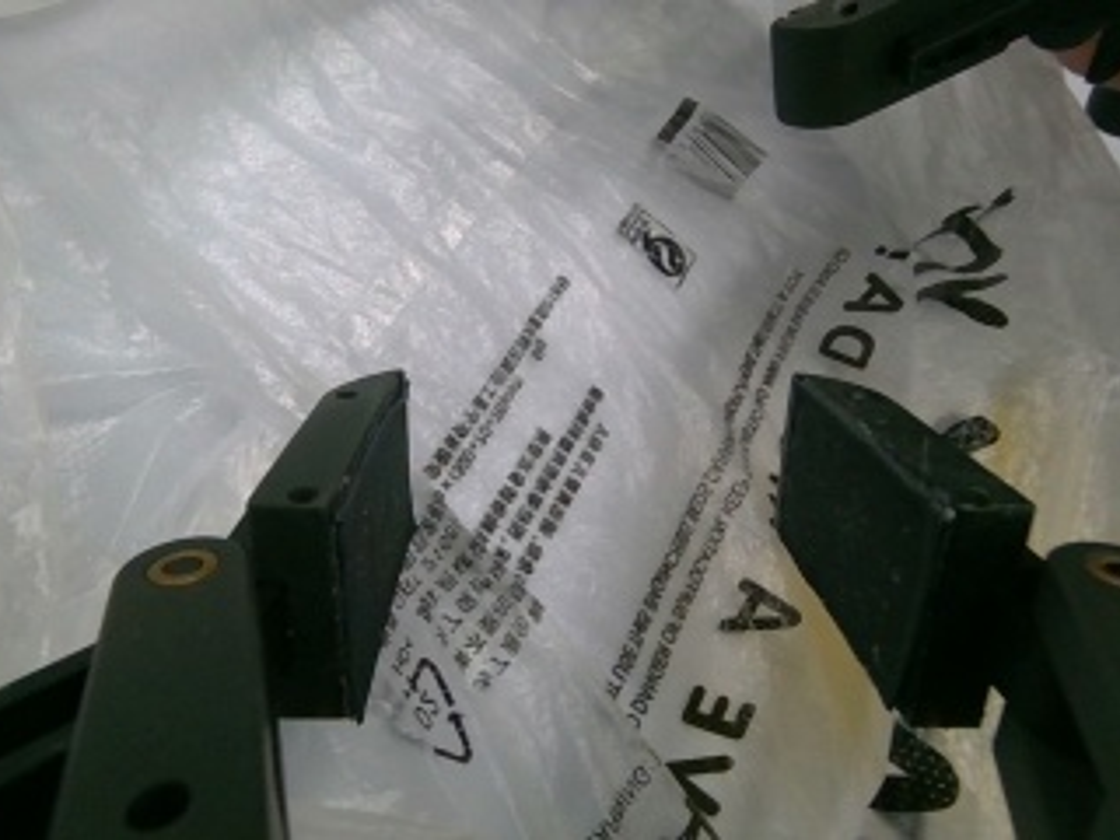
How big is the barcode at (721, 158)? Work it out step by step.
Real size: about 2.7 cm
Endpoints: (672, 119), (748, 180)
Size in pixels = sqrt((748 - 672)^2 + (180 - 119)^2) = 97 px
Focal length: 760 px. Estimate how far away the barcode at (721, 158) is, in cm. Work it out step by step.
Depth = focal length * real size / size in pixels = 760 * 2.7 / 97 = 21.2 cm
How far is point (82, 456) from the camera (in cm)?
11.9
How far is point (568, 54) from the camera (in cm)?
20.4
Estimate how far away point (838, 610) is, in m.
0.091
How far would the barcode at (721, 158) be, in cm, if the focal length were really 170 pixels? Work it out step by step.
Depth = focal length * real size / size in pixels = 170 * 2.7 / 97 = 4.7 cm
